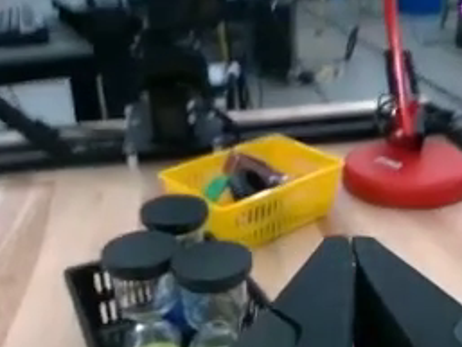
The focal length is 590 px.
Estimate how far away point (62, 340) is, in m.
0.427
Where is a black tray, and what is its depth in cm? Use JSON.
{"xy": [88, 283], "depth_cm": 41.8}
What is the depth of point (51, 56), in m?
1.106
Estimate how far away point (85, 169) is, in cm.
73.0
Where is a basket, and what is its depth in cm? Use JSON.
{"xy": [248, 222], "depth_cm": 52.2}
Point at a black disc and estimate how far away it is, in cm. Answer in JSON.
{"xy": [209, 265], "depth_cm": 33.0}
